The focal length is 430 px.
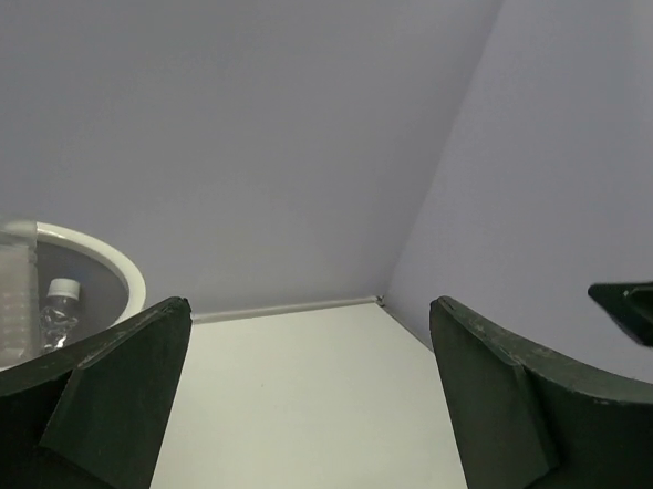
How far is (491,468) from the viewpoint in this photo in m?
0.09

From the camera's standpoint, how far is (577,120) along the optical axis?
80.5 cm

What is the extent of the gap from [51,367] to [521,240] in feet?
3.10

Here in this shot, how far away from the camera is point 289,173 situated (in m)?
0.85

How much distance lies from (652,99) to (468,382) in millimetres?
826

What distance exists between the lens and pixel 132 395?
0.10 m

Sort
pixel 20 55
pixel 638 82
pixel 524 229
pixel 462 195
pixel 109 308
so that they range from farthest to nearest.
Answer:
pixel 462 195 > pixel 524 229 > pixel 638 82 > pixel 20 55 > pixel 109 308

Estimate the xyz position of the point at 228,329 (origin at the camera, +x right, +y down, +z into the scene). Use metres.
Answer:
(-0.195, 0.169, 0.859)

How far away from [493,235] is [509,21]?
445 millimetres

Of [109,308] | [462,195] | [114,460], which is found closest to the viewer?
[114,460]

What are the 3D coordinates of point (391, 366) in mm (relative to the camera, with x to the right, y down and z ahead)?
(136, 257, 904)

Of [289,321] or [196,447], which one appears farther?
[289,321]

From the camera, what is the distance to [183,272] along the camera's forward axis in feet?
2.69

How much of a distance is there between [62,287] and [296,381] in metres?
0.43

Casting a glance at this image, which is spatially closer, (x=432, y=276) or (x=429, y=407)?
(x=429, y=407)

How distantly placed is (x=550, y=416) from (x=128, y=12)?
2.235ft

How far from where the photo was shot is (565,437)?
6.3cm

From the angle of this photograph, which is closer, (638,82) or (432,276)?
(638,82)

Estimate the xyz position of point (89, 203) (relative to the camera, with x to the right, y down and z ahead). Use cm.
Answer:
(-36.7, -6.4, 66.5)

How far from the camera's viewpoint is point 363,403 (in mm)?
778

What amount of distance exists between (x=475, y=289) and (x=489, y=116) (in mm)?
387

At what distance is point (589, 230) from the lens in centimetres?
80.1

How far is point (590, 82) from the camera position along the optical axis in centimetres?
78.0
